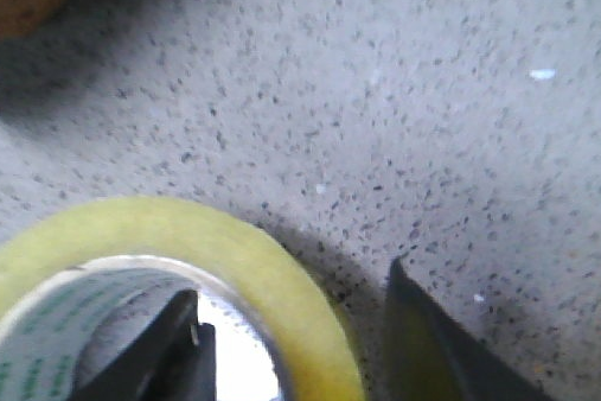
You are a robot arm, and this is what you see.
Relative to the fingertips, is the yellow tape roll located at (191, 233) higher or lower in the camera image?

higher

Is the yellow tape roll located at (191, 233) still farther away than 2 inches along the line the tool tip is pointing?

no

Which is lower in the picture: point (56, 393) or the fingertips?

point (56, 393)

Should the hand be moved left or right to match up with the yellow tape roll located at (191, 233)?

left

